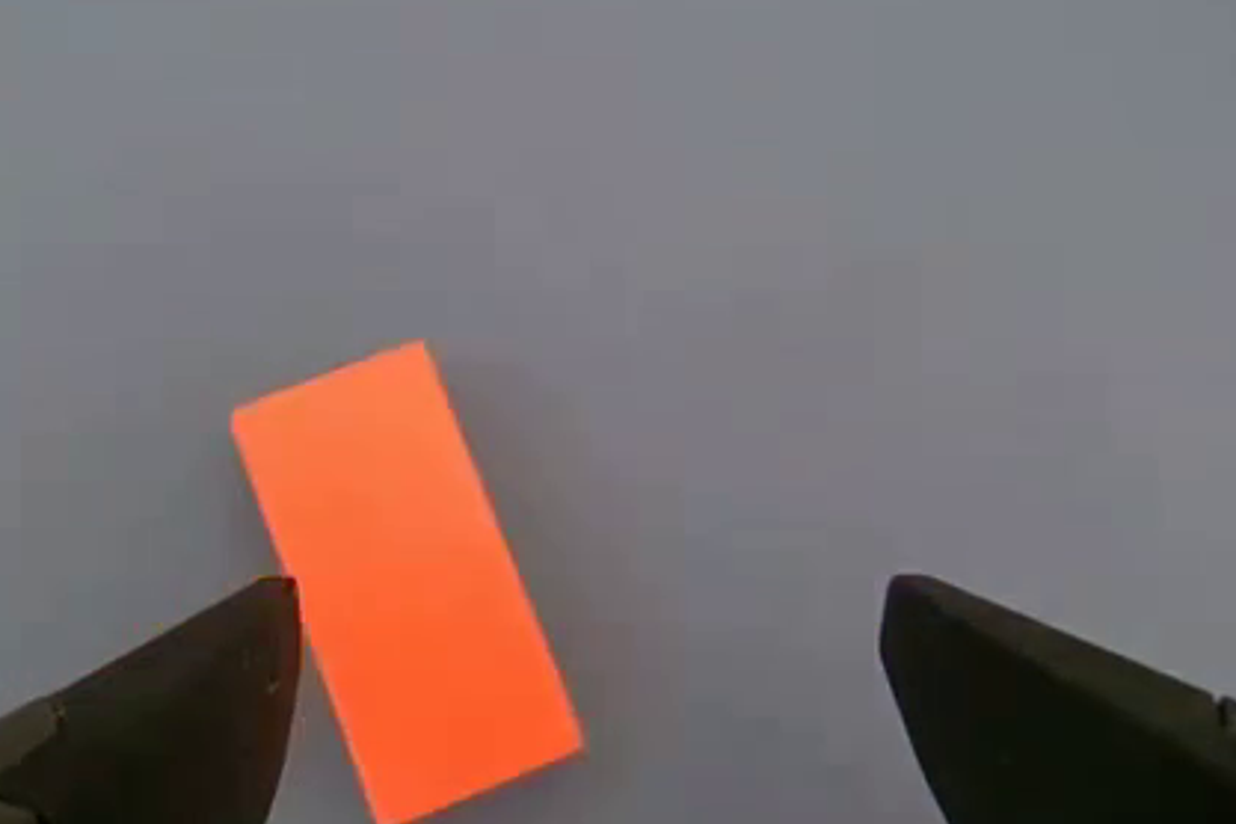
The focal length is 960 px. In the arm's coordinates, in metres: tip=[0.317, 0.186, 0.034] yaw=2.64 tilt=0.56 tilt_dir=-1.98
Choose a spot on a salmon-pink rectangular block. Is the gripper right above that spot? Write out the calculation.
Salmon-pink rectangular block: pixel (410, 585)
Spot straight below the gripper: (579, 622)
Error right in the picture ≈ -0.023 m
Error up in the picture ≈ 0.004 m
Picture right, in the arm's axes = (cos(yaw), sin(yaw)) = (cos(2.64), sin(2.64)) = (-0.877, 0.481)
Picture up, in the arm's axes = (-sin(yaw), cos(yaw)) = (-0.481, -0.877)
Move = error right · picture right + error up · picture up = -0.023 · (-0.877, 0.481) + 0.004 · (-0.481, -0.877) = (0.018, -0.015) m
New position = tip + move = (0.317, 0.186) + (0.018, -0.015) = (0.335, 0.171) m
Length of the move = √(0.018² + (-0.015)²) = 0.023 m
Lined up (within 0.02 m)? 0.023 ≥ 0.02, so no
